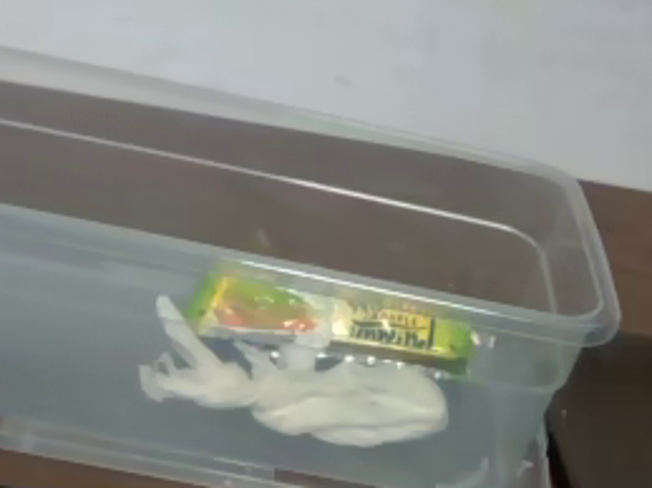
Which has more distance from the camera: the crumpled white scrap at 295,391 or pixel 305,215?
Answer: Pixel 305,215 is deeper.
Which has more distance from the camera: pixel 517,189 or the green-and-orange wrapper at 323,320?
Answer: Pixel 517,189 is deeper.
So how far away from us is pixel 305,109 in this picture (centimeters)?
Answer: It's 59.8 centimeters away.
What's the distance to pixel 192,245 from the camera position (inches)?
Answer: I'd say 10.1 inches.
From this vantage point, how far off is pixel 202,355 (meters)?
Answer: The depth is 0.285 meters.
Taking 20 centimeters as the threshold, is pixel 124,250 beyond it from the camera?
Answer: yep
